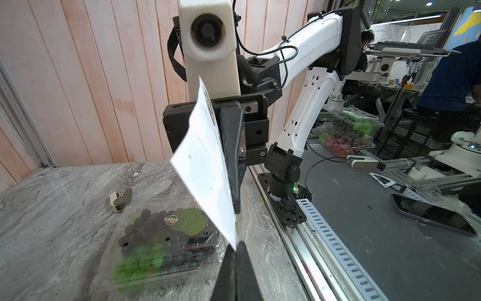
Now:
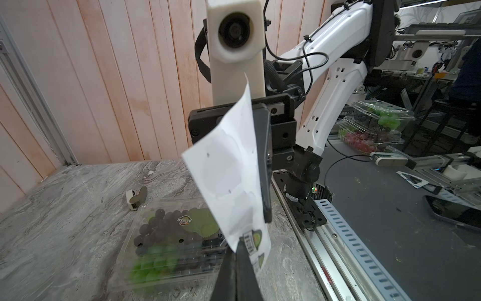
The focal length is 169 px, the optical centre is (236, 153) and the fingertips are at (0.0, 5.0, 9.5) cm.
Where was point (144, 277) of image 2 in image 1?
[129, 276]
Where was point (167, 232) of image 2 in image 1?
[153, 232]
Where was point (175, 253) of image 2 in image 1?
[161, 251]
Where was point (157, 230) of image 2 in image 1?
[143, 230]
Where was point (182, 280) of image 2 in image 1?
[168, 277]
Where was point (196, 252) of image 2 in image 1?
[181, 249]
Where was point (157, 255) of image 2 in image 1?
[143, 254]
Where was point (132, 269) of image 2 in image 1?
[117, 268]
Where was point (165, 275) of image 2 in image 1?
[151, 273]
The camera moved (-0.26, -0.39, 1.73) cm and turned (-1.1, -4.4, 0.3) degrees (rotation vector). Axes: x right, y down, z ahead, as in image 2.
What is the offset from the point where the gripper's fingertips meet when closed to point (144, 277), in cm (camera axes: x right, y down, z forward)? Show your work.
In image 1: (129, 276)
Lens distortion: small, but non-square pixels can throw off triangulation
Depth ≈ 25.8 cm
Right of the camera ≈ -14.1 cm
Down from the camera ≈ 17.7 cm
From the fingertips = (right, down, depth) - fingertips = (-14.1, 17.7, 25.8) - (0.0, 5.0, 9.5) = (-14.1, 12.7, 16.3) cm
Between the fingers? no
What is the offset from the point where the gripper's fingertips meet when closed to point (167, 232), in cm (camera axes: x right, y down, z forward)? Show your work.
In image 1: (153, 232)
Lens distortion: small
Without the rotation = (153, 232) rotated by (1.1, 4.4, -0.3) degrees = (170, 226)
Disparity in y = 226 - 232 = -6 px, too small to triangulate
Depth ≈ 29.7 cm
Right of the camera ≈ -12.0 cm
Down from the camera ≈ 12.9 cm
From the fingertips = (right, down, depth) - fingertips = (-12.0, 12.9, 29.7) - (0.0, 5.0, 9.5) = (-12.0, 7.9, 20.2) cm
Between the fingers? no
